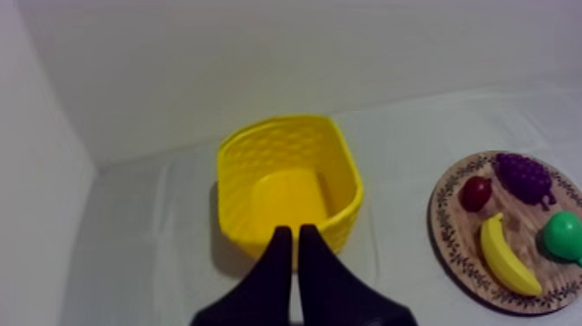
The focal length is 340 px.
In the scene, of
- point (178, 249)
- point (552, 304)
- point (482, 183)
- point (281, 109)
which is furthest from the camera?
point (281, 109)

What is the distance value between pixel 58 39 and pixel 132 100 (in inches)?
8.53

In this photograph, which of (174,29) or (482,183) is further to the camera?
(174,29)

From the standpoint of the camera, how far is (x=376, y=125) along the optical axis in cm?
69.1

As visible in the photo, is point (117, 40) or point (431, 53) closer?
point (117, 40)

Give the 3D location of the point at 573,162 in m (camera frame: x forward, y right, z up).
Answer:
(0.517, 0.594, 0.007)

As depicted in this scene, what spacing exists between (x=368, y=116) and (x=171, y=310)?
21.57 inches

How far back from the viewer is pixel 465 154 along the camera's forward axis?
0.587m

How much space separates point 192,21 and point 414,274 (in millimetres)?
572

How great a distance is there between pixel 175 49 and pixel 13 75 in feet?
1.114

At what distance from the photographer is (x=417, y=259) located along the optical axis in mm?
459

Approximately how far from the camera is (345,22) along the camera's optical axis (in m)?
0.607

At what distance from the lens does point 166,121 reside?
69.0 centimetres

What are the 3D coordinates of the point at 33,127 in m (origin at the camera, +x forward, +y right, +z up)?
(0.514, -0.508, 0.075)

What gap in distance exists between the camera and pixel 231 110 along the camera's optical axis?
0.697m

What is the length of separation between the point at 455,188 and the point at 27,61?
85.7 centimetres

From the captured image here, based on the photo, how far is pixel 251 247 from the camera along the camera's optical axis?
1.329ft

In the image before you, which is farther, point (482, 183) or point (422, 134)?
point (422, 134)

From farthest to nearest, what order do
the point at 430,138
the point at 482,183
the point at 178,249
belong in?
1. the point at 430,138
2. the point at 178,249
3. the point at 482,183

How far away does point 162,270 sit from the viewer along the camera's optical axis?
1.691 feet

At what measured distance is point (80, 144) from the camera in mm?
678

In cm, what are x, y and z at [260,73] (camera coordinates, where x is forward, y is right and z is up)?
(65.4, -6.1, 18.5)

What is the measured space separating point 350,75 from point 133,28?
1.478 ft
